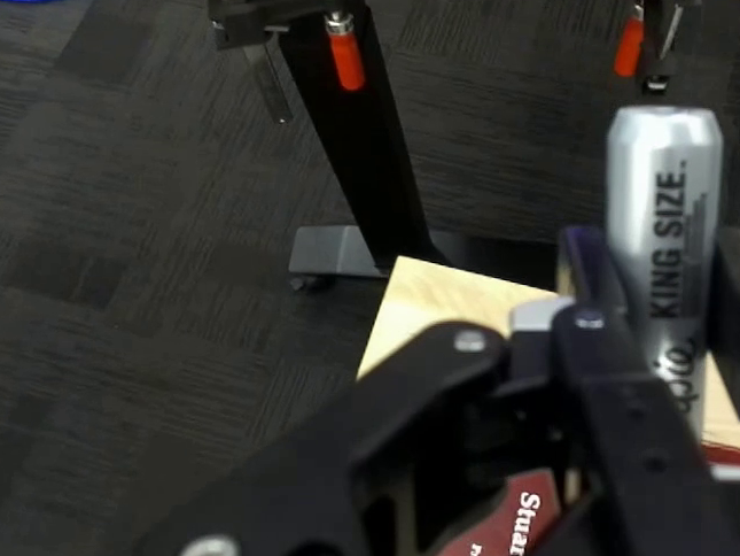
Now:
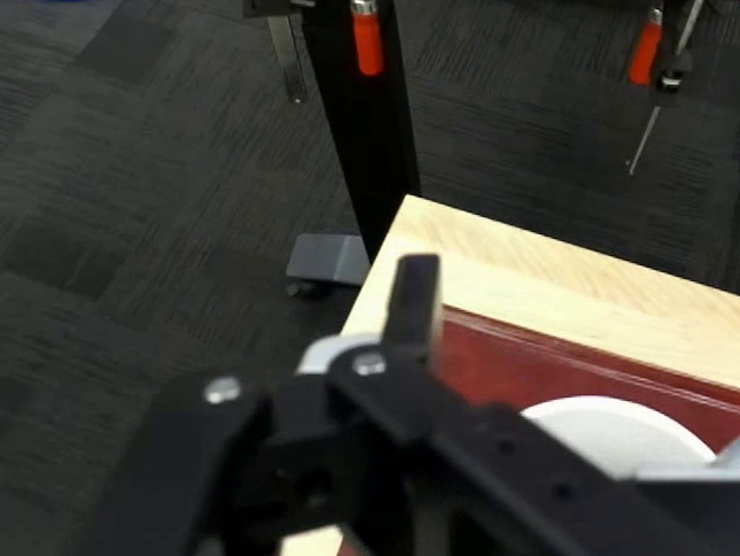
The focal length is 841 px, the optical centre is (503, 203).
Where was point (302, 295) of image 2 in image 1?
[306, 289]
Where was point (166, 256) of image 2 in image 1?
[168, 259]
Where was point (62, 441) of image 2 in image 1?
[85, 451]
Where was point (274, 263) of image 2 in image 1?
[276, 258]
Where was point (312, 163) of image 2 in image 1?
[304, 152]
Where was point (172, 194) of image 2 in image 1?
[167, 195]
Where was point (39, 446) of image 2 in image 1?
[63, 458]
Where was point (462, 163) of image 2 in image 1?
[455, 139]
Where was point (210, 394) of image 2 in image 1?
on the gripper
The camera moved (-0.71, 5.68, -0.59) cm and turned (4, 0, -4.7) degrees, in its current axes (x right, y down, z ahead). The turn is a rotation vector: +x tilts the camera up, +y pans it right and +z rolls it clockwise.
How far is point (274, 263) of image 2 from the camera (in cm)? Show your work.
Match in image 1: (276, 258)
Lens distortion: small
With the camera's turn undone = (276, 258) rotated by (-4, 0, 4.7) degrees = (268, 298)
Parallax in y = 298 − 263 = 35 px
Pixels from centre = 298 − 203 = 95 px
Depth = (focal length × move down − pixels from centre × move ahead) / parallax = (841 × 5.68 − 95 × (-0.59)) / 35 = (4776.88 − (-56.05)) / 35 = 4832.93 / 35 = 138.1 cm
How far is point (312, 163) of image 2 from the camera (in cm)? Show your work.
Match in image 1: (304, 152)
Lens distortion: small
With the camera's turn undone = (304, 152) rotated by (-4, 0, 4.7) degrees = (307, 195)
Parallax in y = 195 − 163 = 32 px
Pixels from centre = 195 − 203 = -8 px
Depth = (focal length × move down − pixels from centre × move ahead) / parallax = (841 × 5.68 − (-8) × (-0.59)) / 32 = (4776.88 − 4.72) / 32 = 4772.16 / 32 = 149.1 cm
